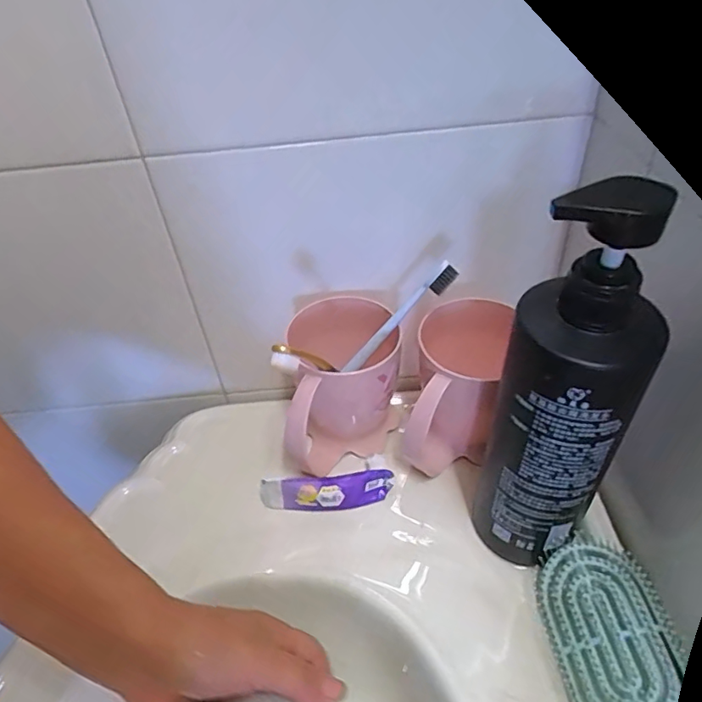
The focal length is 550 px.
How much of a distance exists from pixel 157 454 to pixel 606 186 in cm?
41.1

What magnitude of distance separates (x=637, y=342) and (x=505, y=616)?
0.730 feet

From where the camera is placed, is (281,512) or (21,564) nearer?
(21,564)

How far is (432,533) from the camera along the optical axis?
442 millimetres

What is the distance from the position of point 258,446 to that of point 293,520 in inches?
3.44

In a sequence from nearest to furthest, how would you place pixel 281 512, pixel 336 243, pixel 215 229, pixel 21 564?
pixel 21 564 → pixel 281 512 → pixel 215 229 → pixel 336 243

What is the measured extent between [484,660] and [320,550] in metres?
0.139

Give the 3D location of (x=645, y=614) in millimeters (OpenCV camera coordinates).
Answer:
(185, 165, 344)

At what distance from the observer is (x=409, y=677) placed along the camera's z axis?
1.269ft

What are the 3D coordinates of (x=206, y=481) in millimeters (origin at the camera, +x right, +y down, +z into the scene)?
(-127, 114, 479)

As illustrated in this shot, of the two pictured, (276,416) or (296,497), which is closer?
(296,497)

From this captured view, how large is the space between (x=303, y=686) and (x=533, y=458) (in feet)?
0.612

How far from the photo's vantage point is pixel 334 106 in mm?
290

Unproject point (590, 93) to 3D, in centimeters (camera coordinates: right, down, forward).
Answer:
(14.1, -15.1, 32.2)

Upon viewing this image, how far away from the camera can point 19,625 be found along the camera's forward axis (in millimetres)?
290

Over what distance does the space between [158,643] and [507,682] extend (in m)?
0.219

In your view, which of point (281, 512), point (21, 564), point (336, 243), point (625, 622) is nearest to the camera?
point (21, 564)

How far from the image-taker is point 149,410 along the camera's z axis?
60.0 cm

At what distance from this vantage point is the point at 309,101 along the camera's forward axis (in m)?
0.299

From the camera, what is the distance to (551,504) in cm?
34.1

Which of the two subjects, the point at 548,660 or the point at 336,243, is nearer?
the point at 548,660

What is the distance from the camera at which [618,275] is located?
256 mm

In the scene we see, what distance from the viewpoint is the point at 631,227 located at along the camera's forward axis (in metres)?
0.242
